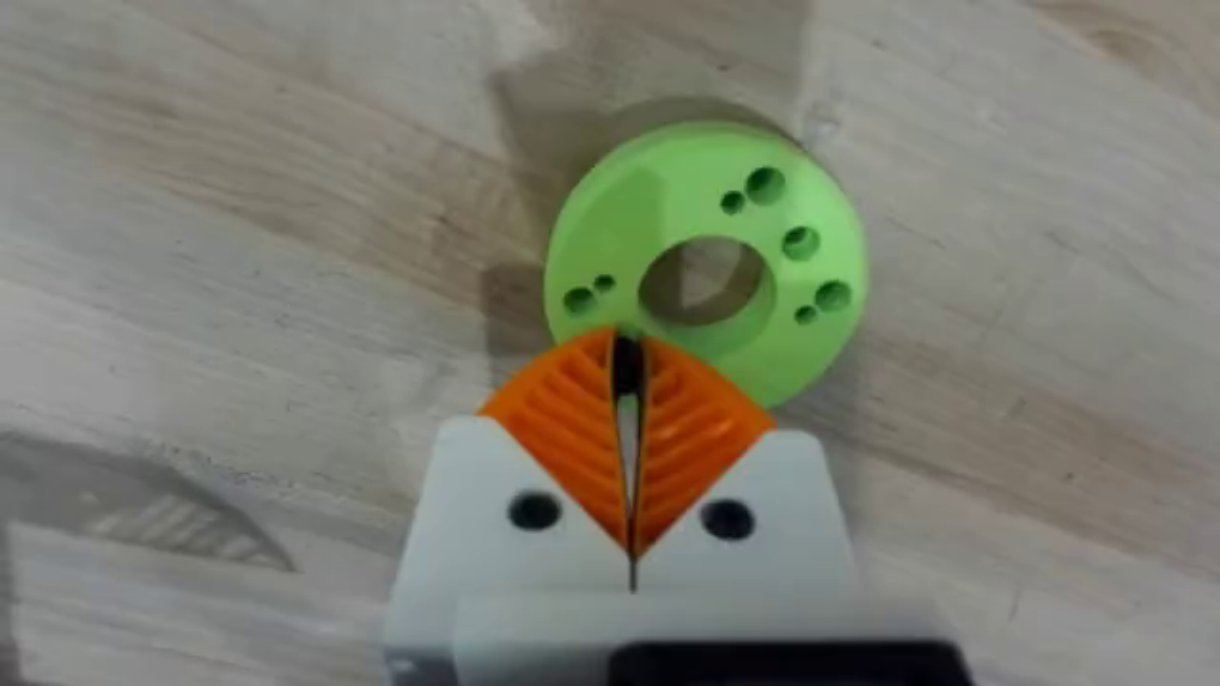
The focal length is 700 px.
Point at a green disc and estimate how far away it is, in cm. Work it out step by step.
Position in the image: (765, 227)
Opposite edges: (562, 203), (864, 299)
Size in the image = sqrt((864 - 562)^2 + (299 - 203)^2) = 317 px
Real size ≈ 8.9 cm
Distance from the camera = focal length * real size / size in the image = 700 * 8.9 / 317 = 19.7 cm
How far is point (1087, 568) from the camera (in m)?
0.288
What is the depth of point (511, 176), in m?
0.199
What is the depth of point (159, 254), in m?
0.205
